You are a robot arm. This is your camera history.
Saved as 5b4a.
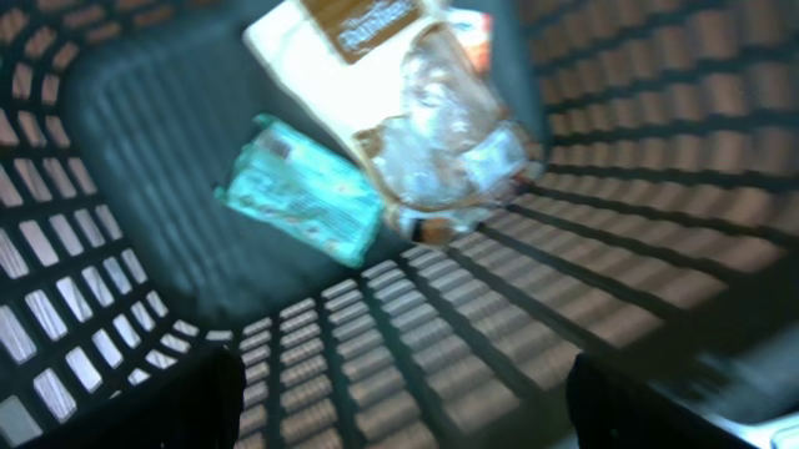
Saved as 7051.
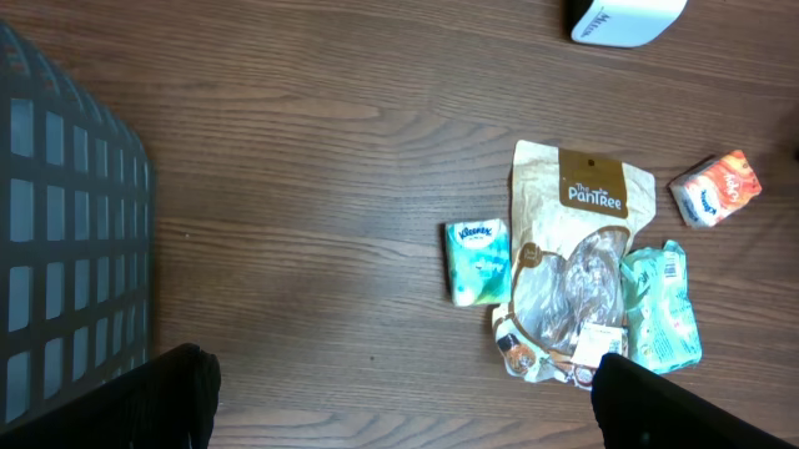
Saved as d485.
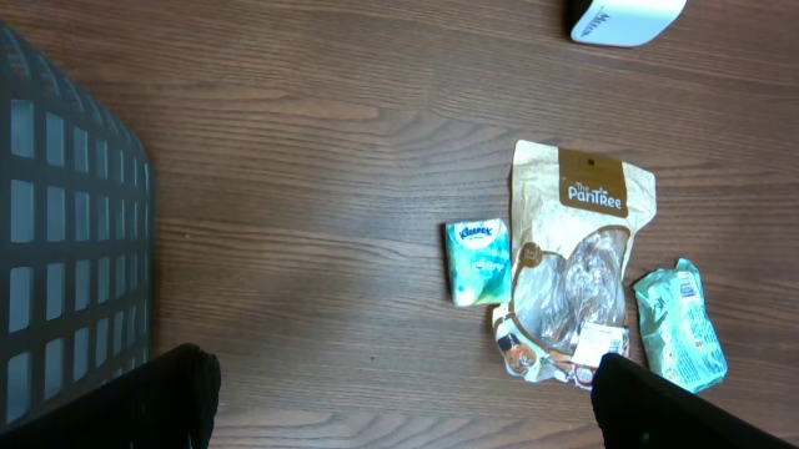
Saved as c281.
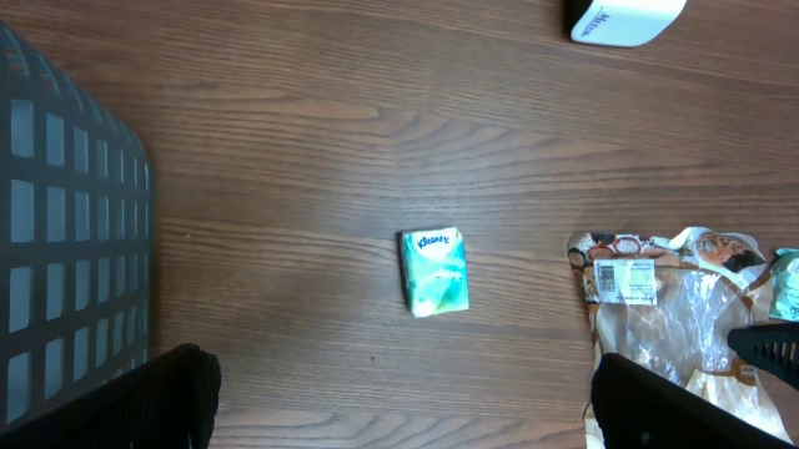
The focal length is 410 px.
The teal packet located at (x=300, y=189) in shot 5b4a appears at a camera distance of 31 cm.
